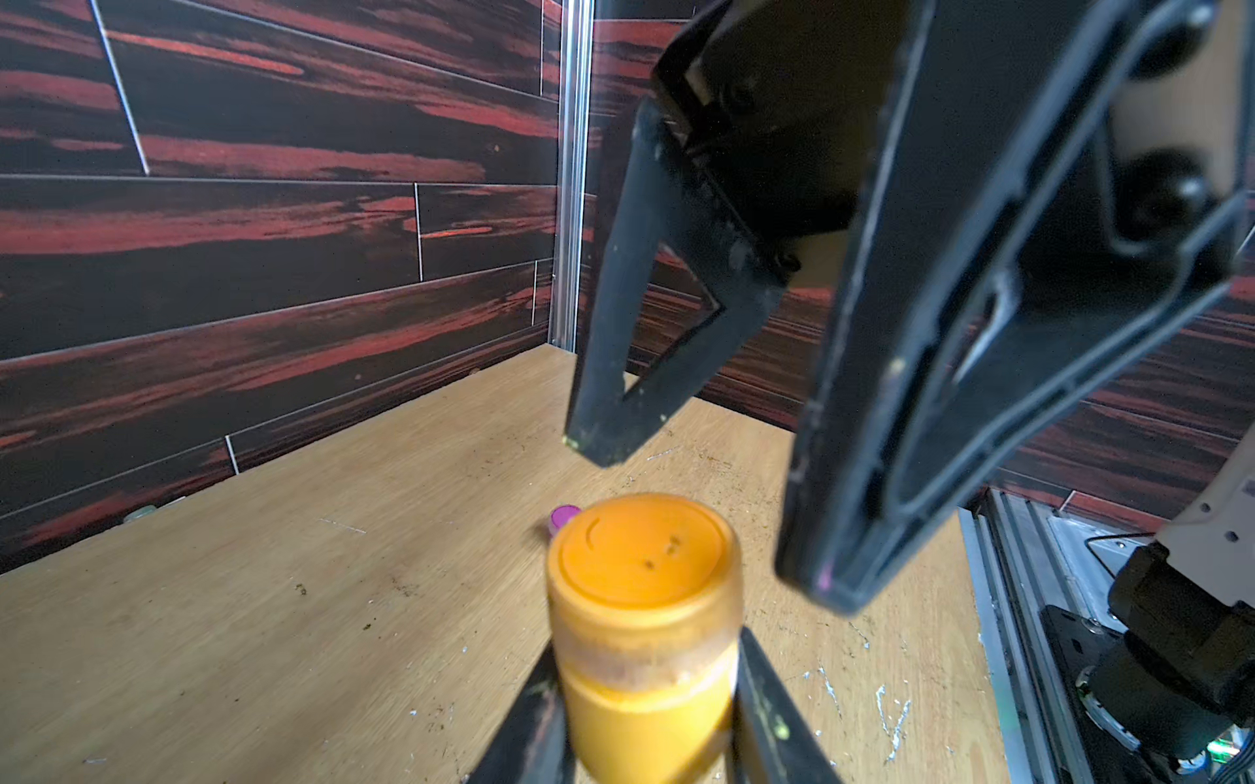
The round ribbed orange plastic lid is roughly 0.03 m across.
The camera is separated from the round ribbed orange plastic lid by 0.07 m.
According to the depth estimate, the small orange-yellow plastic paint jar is 0.06 m from the camera.
